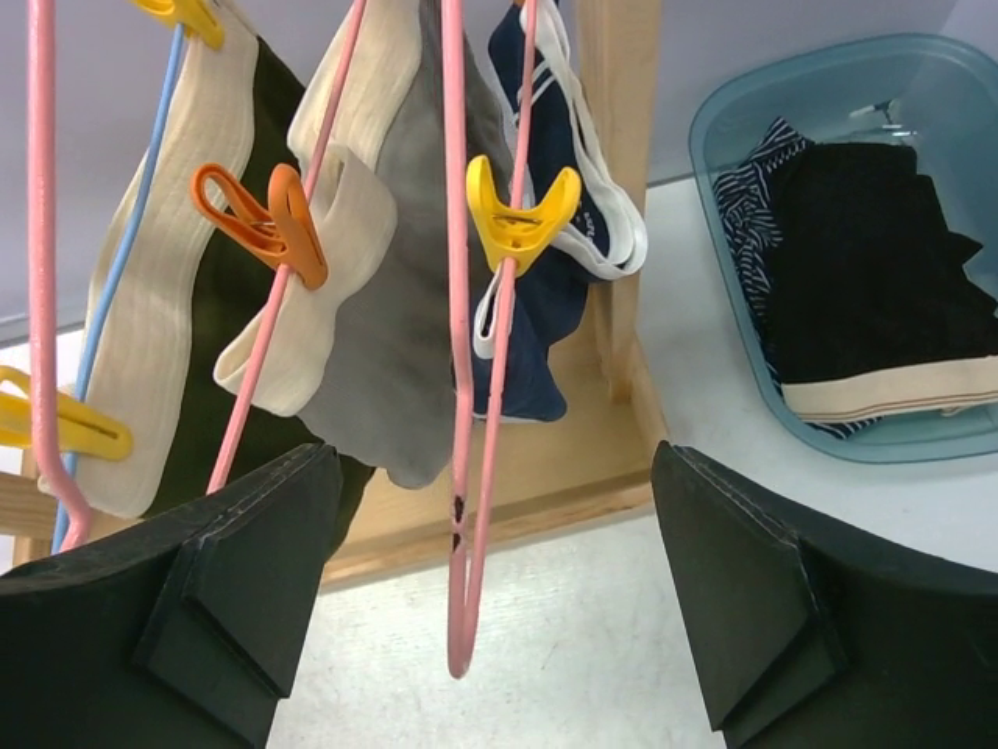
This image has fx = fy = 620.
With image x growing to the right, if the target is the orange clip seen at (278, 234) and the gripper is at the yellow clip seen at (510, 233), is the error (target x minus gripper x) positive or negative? Negative
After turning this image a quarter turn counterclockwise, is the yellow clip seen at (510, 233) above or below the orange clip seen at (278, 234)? Above
